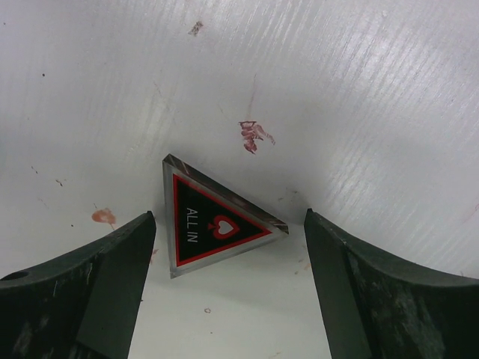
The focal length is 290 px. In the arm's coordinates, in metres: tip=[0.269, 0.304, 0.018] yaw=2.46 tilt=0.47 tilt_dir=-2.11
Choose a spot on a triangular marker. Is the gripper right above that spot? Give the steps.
Triangular marker: pixel (213, 224)
Where the gripper would land: (229, 219)
Error right in the image ≈ -0.008 m
Error up in the image ≈ -0.001 m
Image right, in the arm's axes = (cos(yaw), sin(yaw)) = (cos(2.46), sin(2.46)) = (-0.777, 0.630)
Image up, in the arm's axes = (-sin(yaw), cos(yaw)) = (-0.630, -0.777)
Move = error right × image right + error up × image up = -0.008 × (-0.777, 0.630) + (-0.001) × (-0.630, -0.777) = (0.007, -0.004) m
New position = tip + move = (0.269, 0.304) + (0.007, -0.004) = (0.276, 0.300) m
Distance to move = √(0.007² + (-0.004)²) = 0.008 m
Lined up (within 0.02 m)? 0.008 < 0.02, so yes
